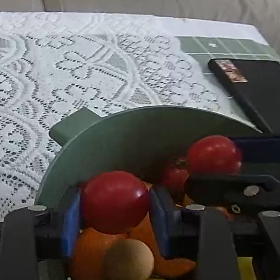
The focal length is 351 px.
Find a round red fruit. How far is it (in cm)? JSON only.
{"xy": [114, 200], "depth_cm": 14.0}
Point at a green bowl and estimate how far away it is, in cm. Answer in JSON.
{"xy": [117, 135], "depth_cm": 22.2}
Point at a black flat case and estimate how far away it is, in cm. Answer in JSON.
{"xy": [263, 88], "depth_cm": 43.4}
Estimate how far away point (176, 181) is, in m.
0.232
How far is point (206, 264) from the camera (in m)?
0.072
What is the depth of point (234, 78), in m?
0.433
